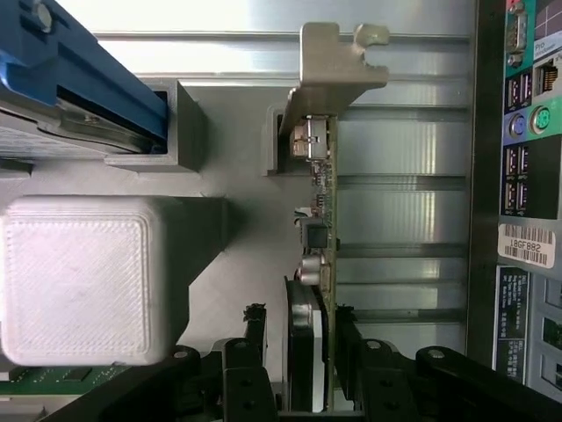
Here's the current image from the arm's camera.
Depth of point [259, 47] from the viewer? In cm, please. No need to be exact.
19 centimeters
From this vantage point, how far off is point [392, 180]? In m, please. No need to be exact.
0.20 meters
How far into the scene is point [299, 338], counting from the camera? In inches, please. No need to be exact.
5 inches
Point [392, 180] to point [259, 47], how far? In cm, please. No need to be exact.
11 centimeters
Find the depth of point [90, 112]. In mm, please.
97 millimeters
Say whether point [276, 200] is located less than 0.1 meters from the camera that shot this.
No
